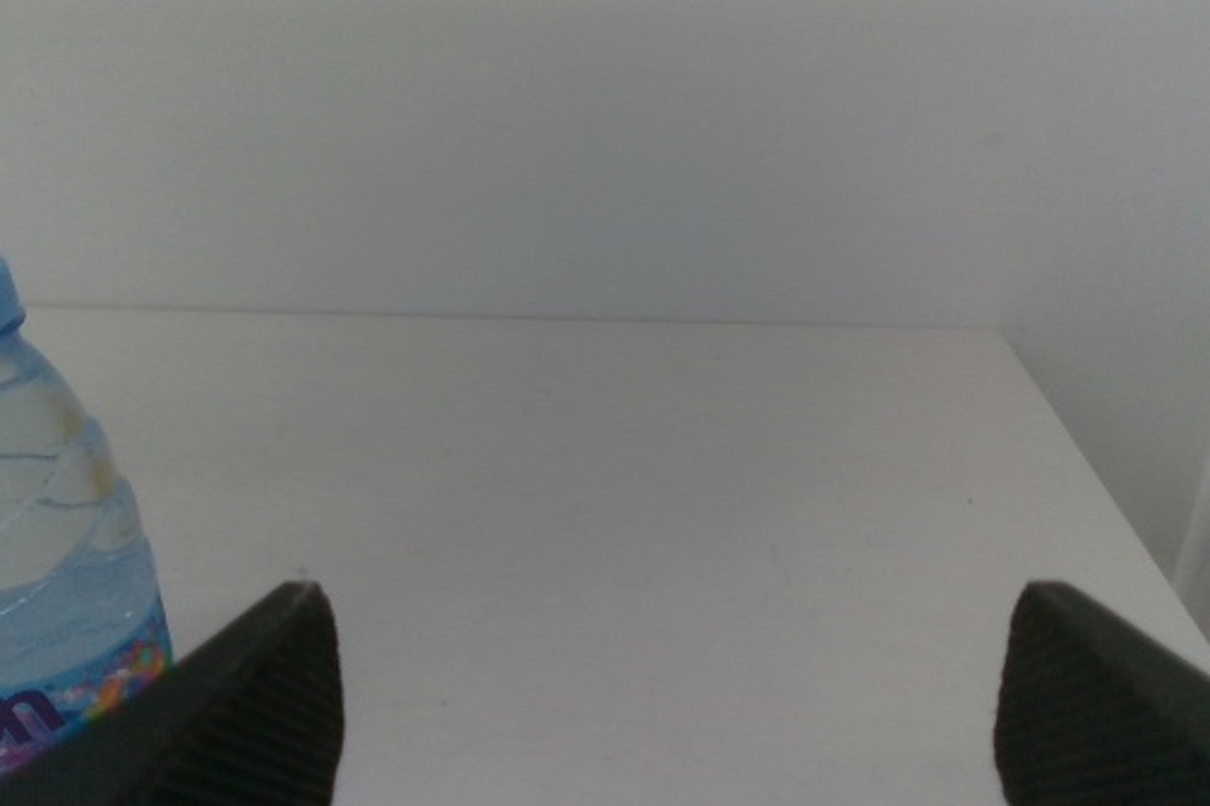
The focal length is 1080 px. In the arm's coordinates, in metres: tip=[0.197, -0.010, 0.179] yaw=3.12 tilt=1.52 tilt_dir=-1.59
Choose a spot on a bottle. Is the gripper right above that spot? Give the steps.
Bottle: pixel (15, 564)
Going straight down, the gripper lands: below the picture
Error right in the picture ≈ -0.155 m
Error up in the picture ≈ 0.131 m
Picture right, in the arm's axes = (cos(yaw), sin(yaw)) = (cos(3.12), sin(3.12)) = (-1.000, 0.022)
Picture up, in the arm's axes = (-sin(yaw), cos(yaw)) = (-0.022, -1.000)
Move = error right * picture right + error up * picture up = -0.155 * (-1.000, 0.022) + 0.131 * (-0.022, -1.000) = (0.152, -0.134) m
Target = tip + move = (0.197, -0.010) + (0.152, -0.134) = (0.349, -0.144) m
Length of the move = sqrt(0.152^2 + (-0.134)^2) = 0.203 m
Lined up (within 0.02 m)? 0.203 >= 0.02, so no
